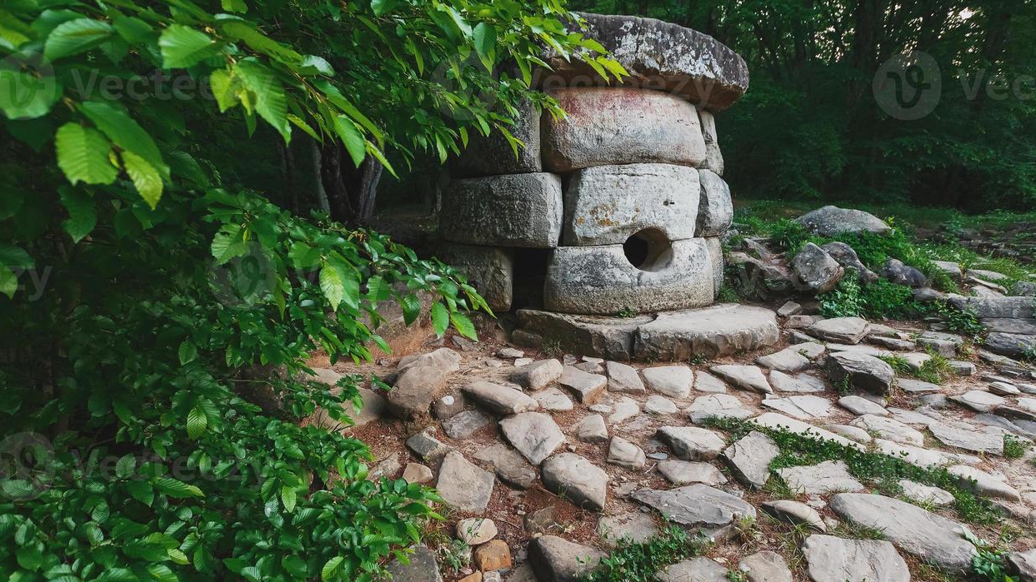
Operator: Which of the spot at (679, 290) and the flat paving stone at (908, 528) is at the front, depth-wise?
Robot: The flat paving stone at (908, 528).
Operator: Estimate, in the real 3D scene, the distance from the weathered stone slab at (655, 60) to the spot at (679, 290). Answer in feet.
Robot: 5.6 ft.
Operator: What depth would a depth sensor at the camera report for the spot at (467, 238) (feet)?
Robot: 14.1 ft.
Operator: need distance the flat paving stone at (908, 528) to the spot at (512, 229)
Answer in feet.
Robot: 9.5 ft.
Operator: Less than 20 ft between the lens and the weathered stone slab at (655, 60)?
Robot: Yes.
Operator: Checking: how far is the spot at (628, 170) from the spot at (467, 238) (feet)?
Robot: 4.3 ft.
